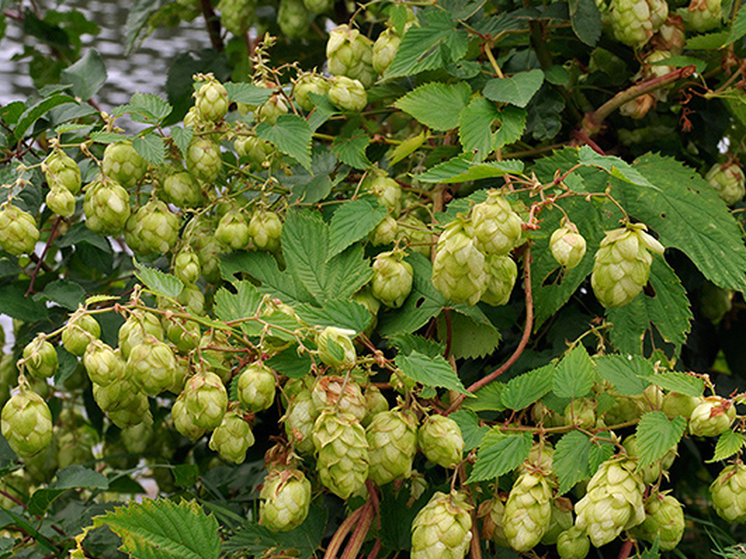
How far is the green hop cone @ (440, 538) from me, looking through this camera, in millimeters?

475

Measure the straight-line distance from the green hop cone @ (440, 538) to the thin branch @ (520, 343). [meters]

0.10

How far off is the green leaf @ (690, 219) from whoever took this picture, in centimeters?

56

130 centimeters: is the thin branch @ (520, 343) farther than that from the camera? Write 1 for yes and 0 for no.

0

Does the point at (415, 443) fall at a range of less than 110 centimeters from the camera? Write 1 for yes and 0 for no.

1

